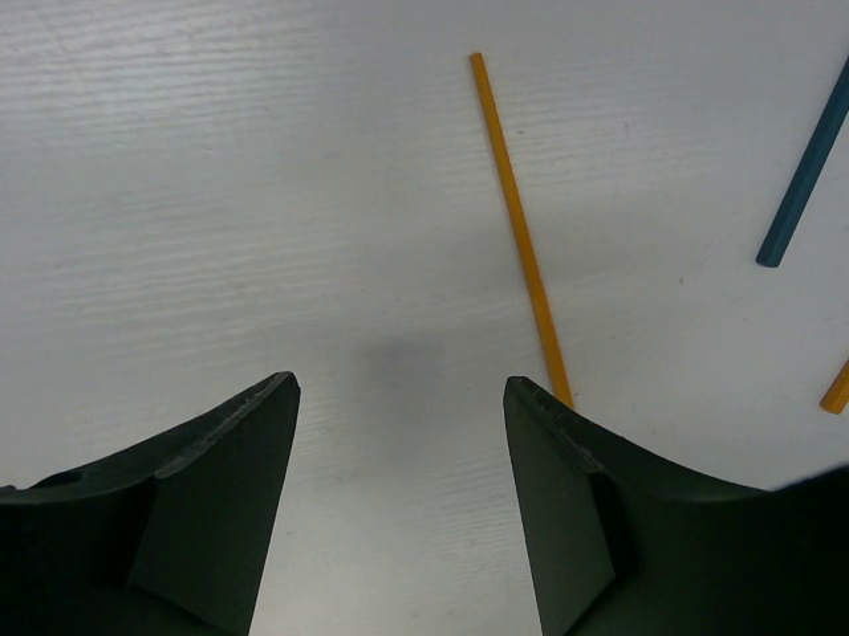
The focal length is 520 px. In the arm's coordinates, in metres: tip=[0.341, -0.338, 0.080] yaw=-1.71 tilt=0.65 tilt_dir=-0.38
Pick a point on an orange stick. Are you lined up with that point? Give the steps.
Orange stick: at (522, 232)
Spot straight below the gripper: (380, 336)
Error right in the image: about 0.053 m
Error up in the image: about 0.039 m
Image right, in the arm's axes = (cos(yaw), sin(yaw)) = (cos(-1.71), sin(-1.71)) = (-0.139, -0.990)
Image up, in the arm's axes = (-sin(yaw), cos(yaw)) = (0.990, -0.139)
Move = error right * image right + error up * image up = 0.053 * (-0.139, -0.990) + 0.039 * (0.990, -0.139) = (0.031, -0.058) m
New position = tip + move = (0.341, -0.338) + (0.031, -0.058) = (0.372, -0.396) m
Length of the move = sqrt(0.031^2 + (-0.058)^2) = 0.066 m
Lined up (within 0.02 m)? 0.066 >= 0.02, so no
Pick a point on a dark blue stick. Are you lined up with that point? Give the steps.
Dark blue stick: at (805, 187)
Spot straight below the gripper: (380, 336)
Error right in the image: about 0.167 m
Error up in the image: about 0.057 m
Image right, in the arm's axes = (cos(yaw), sin(yaw)) = (cos(-1.71), sin(-1.71)) = (-0.139, -0.990)
Image up, in the arm's axes = (-sin(yaw), cos(yaw)) = (0.990, -0.139)
Move = error right * image right + error up * image up = 0.167 * (-0.139, -0.990) + 0.057 * (0.990, -0.139) = (0.033, -0.173) m
New position = tip + move = (0.341, -0.338) + (0.033, -0.173) = (0.374, -0.511) m
Length of the move = sqrt(0.033^2 + (-0.173)^2) = 0.176 m
Lined up (within 0.02 m)? 0.176 >= 0.02, so no
